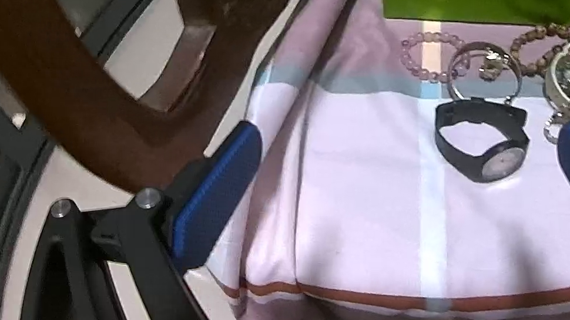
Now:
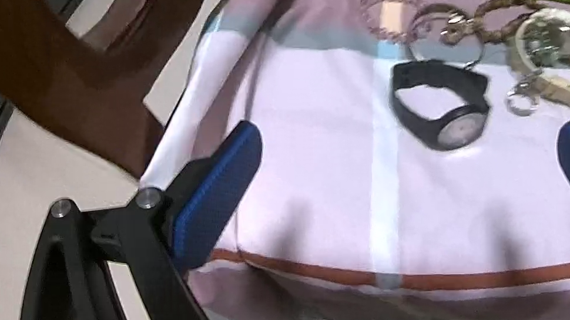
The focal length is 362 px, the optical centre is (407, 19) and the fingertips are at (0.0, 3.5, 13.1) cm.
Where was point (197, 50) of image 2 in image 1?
[250, 101]
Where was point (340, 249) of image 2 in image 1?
[390, 277]
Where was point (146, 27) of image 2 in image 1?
[202, 87]
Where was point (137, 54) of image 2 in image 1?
[194, 111]
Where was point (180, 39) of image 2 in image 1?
[233, 94]
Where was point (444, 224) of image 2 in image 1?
[487, 250]
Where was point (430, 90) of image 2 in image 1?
[471, 126]
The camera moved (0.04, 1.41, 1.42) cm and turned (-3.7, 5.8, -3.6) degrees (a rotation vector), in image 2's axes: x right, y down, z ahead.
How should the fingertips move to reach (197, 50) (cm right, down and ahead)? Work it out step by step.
Match in image 1: (250, 101)
Lens distortion: too large to triangulate
Depth ≈ 18.5 cm
Right of the camera ≈ -12.3 cm
Down from the camera ≈ 1.8 cm
From the fingertips = (right, down, depth) - fingertips = (-12.3, 1.8, 18.5) - (0.0, 3.5, 13.1) = (-12.3, -1.7, 5.4) cm
Between the fingers? no
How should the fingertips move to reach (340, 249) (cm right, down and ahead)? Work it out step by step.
Match in image 1: (390, 277)
Lens distortion: too large to triangulate
Depth ≈ 15.9 cm
Right of the camera ≈ -3.5 cm
Down from the camera ≈ 12.1 cm
From the fingertips = (right, down, depth) - fingertips = (-3.5, 12.1, 15.9) - (0.0, 3.5, 13.1) = (-3.5, 8.6, 2.8) cm
Between the fingers? no
